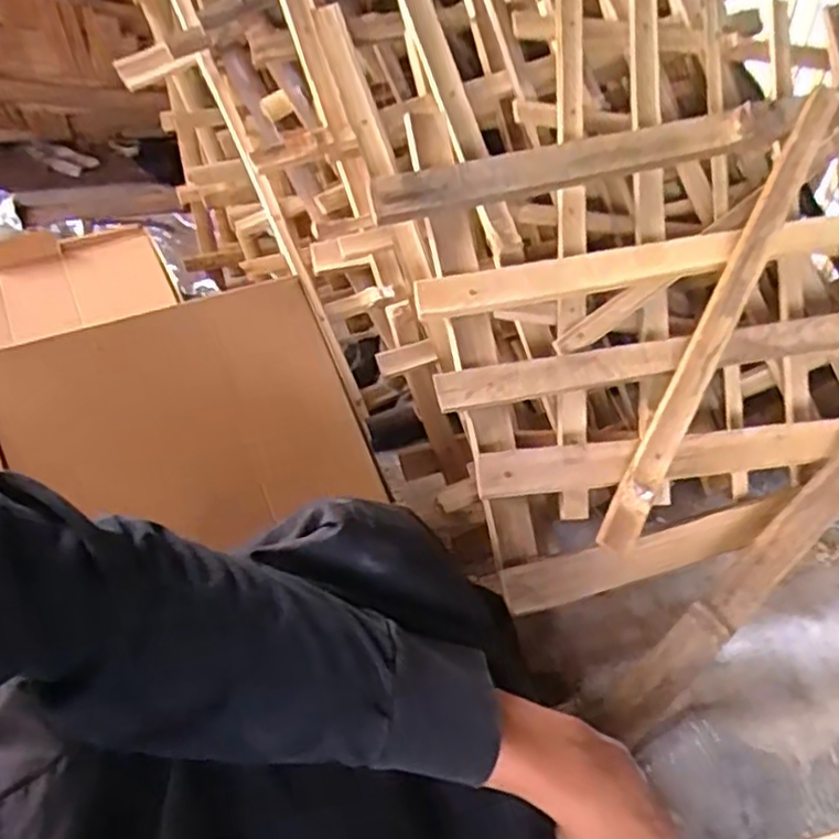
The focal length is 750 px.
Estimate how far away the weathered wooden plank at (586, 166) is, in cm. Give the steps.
Edge pixels: (373, 202), (754, 128)
True size ≈ 35.2 cm
Size in the image = sqrt((754 - 373)^2 + (202 - 128)^2) = 388 px
Distance = focal length * true size / size in the image = 750 * 35.2 / 388 = 68.0 cm
